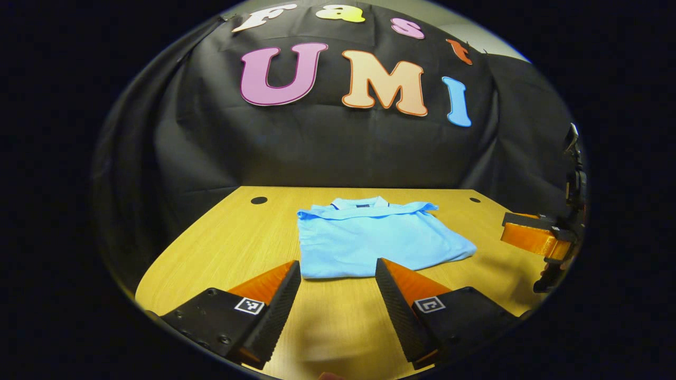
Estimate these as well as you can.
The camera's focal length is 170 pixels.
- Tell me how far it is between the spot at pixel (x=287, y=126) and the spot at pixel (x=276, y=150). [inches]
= 4.0
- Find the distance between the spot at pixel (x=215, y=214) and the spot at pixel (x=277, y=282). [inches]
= 15.7
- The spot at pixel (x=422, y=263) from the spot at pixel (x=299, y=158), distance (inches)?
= 19.8
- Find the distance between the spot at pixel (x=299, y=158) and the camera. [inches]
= 21.9
